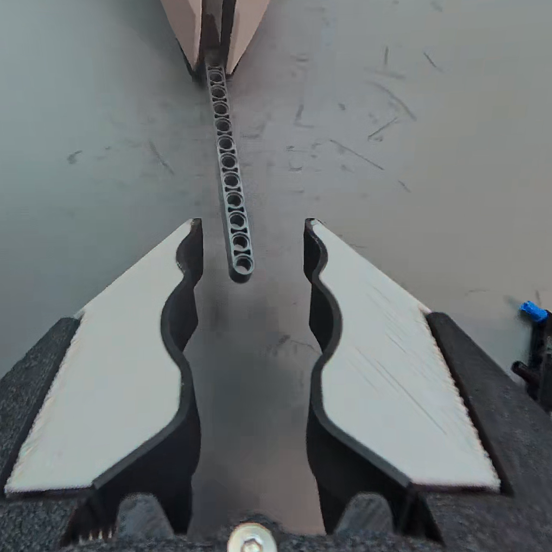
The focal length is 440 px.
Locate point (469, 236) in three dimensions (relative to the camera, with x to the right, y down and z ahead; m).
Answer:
(0.083, -0.017, 0.192)

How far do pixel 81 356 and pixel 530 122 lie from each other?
23.0cm

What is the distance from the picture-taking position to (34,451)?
65mm

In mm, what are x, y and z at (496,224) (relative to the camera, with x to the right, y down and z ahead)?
(97, -23, 197)

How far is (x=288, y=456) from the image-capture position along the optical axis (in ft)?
0.496

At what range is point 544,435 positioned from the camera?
7.2 centimetres

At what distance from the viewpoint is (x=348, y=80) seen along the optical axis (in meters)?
0.199

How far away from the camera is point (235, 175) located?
16.3cm

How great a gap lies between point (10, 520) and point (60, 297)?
10.0 centimetres

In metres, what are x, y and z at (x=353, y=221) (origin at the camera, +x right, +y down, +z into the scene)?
(0.031, -0.023, 0.181)

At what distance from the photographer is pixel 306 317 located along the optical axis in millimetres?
166

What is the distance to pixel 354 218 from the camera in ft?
0.595

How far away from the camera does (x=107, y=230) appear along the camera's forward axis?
0.510 feet

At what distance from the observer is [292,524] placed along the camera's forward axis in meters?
0.146
